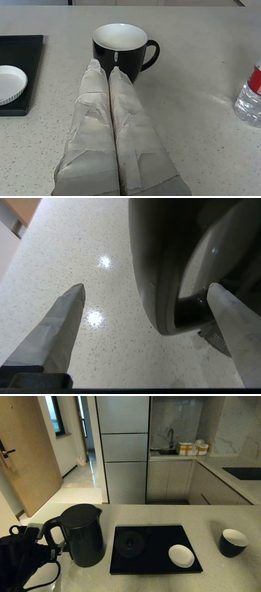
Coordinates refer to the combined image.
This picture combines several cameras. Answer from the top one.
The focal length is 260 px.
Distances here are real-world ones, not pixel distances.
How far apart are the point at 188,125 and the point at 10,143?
280 mm

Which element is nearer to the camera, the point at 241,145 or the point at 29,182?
the point at 29,182

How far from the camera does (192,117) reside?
44.3 cm

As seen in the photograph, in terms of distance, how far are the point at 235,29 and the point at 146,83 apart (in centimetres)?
32.4

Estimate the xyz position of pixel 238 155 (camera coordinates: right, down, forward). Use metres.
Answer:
(0.154, 0.084, 0.402)

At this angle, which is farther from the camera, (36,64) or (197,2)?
(197,2)

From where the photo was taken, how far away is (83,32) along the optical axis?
1.957 ft

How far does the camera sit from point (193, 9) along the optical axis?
2.462 feet

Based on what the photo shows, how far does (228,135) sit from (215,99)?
7.7 centimetres

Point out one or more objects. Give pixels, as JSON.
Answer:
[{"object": "cup", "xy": [122, 47]}]

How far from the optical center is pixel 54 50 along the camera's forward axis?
533 mm

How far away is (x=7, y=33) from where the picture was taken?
0.566m

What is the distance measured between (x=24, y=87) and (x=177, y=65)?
30.8cm

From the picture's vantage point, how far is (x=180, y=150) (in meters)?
0.394

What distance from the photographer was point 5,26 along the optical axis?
587mm

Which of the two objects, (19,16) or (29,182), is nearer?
(29,182)

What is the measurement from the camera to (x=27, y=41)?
546 mm

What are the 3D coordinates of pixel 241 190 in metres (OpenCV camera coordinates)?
(0.143, 0.121, 0.362)
